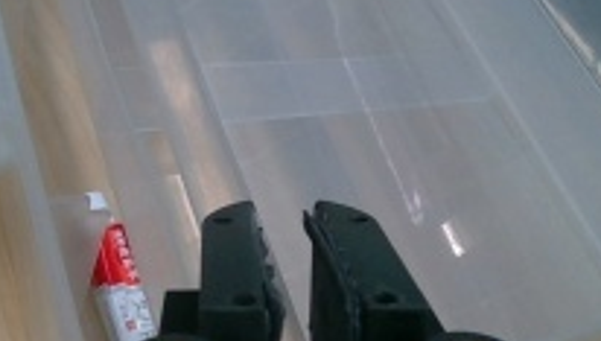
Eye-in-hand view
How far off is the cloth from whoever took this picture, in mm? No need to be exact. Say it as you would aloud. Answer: not in the image
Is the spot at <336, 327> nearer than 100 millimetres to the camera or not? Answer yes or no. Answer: yes
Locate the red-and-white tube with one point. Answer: <118, 284>
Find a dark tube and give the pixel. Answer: not in the image
